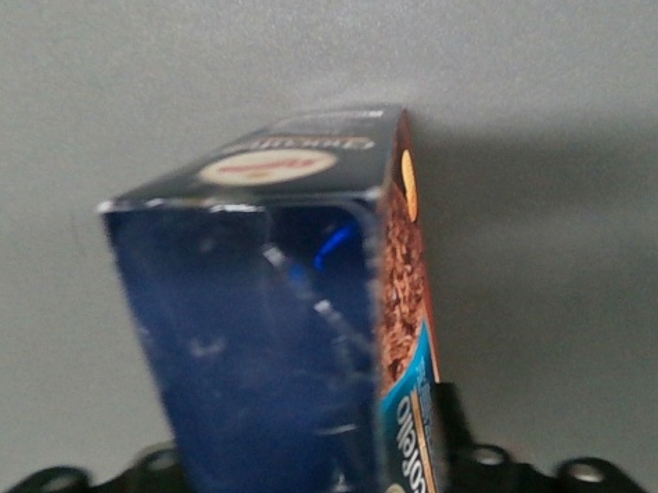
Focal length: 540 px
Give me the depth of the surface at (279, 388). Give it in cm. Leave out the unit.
8.2

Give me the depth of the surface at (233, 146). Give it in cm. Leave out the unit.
12.7

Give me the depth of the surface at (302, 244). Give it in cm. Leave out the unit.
7.4

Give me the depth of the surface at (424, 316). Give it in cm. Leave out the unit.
16.6

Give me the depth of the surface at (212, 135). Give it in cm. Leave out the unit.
18.4

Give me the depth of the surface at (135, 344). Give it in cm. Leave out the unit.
22.0

